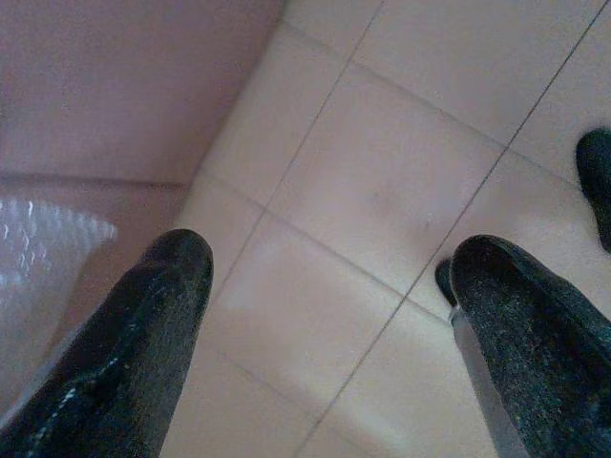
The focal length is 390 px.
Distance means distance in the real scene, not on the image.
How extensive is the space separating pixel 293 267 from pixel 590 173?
0.495m

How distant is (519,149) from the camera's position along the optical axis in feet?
2.000

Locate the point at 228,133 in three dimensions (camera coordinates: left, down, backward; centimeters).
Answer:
(14.2, -16.8, -68.9)

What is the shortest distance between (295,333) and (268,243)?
175 millimetres

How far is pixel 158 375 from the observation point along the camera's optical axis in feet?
0.224

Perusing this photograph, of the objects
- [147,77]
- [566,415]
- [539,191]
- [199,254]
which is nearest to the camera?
[566,415]

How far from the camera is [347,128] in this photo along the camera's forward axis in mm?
655

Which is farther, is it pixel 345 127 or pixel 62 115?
pixel 345 127

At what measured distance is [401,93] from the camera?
0.628m

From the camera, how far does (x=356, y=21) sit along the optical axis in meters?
0.622

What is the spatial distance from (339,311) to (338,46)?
0.454m

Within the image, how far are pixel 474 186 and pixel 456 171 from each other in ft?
0.126

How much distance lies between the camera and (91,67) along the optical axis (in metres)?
0.325

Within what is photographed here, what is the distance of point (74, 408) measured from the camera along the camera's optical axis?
5.3cm

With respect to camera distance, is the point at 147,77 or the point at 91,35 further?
the point at 147,77

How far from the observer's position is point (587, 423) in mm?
60

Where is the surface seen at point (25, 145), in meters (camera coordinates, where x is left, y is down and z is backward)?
(0.226, -0.066, -0.308)

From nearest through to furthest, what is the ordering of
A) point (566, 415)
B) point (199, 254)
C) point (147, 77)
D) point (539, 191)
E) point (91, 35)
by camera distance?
point (566, 415)
point (199, 254)
point (91, 35)
point (147, 77)
point (539, 191)

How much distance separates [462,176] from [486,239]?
586mm

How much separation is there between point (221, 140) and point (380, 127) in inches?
10.95

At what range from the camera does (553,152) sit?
0.605 m

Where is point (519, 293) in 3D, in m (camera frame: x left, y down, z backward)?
(-0.041, 0.013, -0.075)

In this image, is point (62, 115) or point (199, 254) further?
point (62, 115)
